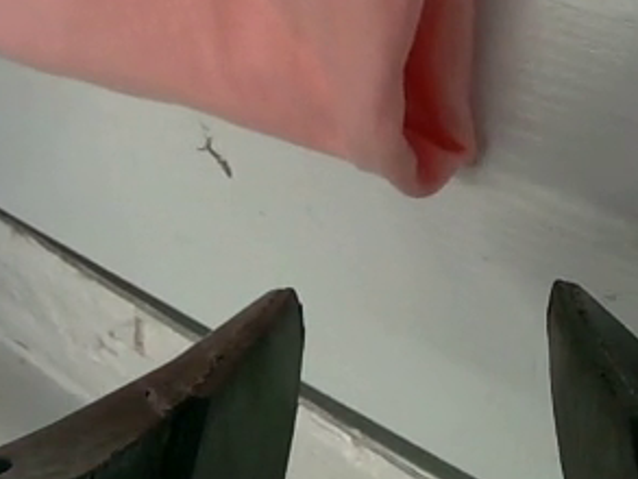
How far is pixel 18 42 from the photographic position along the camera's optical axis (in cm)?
23.4

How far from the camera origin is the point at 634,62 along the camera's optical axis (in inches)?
5.25

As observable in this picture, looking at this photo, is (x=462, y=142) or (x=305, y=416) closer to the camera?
(x=462, y=142)

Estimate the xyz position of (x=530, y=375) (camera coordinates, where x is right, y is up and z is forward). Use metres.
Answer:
(0.047, -0.031, 0.190)

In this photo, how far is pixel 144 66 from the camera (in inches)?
8.07

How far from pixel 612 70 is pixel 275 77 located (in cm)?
7.2

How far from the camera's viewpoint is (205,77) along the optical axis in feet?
0.633

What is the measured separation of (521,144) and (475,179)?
16 millimetres

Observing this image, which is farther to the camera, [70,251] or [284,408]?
[70,251]

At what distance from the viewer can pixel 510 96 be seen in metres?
0.155

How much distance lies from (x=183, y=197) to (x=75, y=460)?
0.589 ft

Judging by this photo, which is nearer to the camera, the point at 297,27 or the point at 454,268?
the point at 297,27

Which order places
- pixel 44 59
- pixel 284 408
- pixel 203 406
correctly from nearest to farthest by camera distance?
pixel 203 406, pixel 284 408, pixel 44 59

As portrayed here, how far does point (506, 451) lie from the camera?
21.1 cm

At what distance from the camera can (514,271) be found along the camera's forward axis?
0.177 metres

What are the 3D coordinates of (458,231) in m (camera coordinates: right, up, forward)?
(0.030, 0.002, 0.183)

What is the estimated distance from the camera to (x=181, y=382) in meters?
0.104

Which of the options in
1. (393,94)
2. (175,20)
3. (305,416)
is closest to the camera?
(393,94)

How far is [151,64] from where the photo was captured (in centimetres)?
20.3

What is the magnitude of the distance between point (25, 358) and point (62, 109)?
0.614 feet

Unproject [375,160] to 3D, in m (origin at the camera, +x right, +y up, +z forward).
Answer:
(0.011, 0.016, 0.169)

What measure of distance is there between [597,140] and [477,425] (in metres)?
0.093

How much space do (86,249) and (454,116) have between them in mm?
195
